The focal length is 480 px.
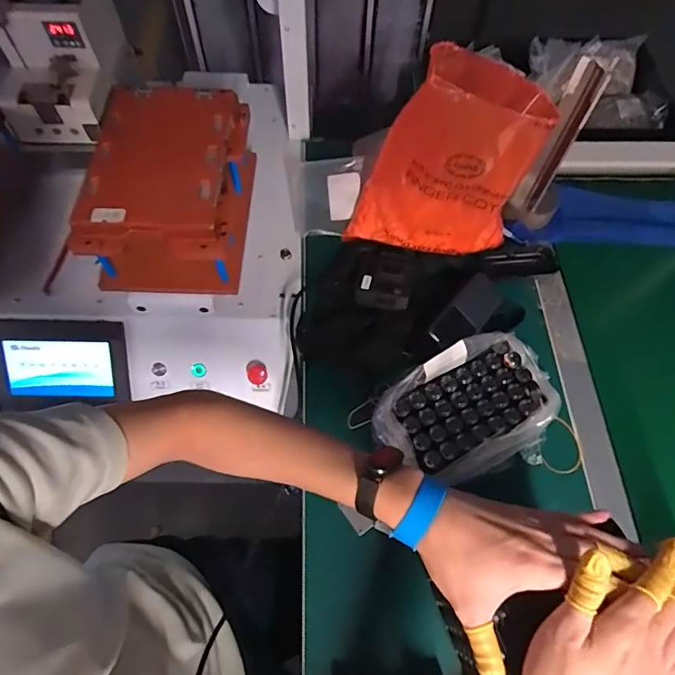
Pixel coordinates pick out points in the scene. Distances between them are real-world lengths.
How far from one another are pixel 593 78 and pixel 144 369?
0.695 m

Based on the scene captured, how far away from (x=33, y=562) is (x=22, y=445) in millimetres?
71

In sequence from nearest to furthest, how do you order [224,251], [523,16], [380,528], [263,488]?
[380,528]
[224,251]
[263,488]
[523,16]

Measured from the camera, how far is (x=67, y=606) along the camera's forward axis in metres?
0.306

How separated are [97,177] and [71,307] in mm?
204

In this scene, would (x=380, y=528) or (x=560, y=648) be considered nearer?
(x=560, y=648)

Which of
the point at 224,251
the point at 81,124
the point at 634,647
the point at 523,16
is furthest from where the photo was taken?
the point at 523,16

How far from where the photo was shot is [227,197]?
63.7cm

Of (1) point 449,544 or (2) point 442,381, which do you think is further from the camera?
(2) point 442,381

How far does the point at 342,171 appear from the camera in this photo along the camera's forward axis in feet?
2.451

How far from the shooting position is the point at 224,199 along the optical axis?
2.059 feet

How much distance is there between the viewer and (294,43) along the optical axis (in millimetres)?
702

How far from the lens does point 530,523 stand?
359 millimetres

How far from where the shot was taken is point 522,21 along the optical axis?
1391 mm

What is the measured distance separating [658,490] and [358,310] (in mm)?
683

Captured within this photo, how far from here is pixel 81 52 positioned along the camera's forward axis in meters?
0.642

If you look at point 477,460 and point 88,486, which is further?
point 477,460

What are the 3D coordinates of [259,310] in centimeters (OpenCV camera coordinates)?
(-11.5, -4.0, 69.9)

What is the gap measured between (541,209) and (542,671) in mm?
599

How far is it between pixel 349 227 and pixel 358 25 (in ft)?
3.065

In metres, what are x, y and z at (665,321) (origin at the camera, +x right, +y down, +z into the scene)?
(0.635, -0.031, 0.926)

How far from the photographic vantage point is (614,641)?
30.7 centimetres

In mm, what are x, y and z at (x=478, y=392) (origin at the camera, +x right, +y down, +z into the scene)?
(177, 69, 599)
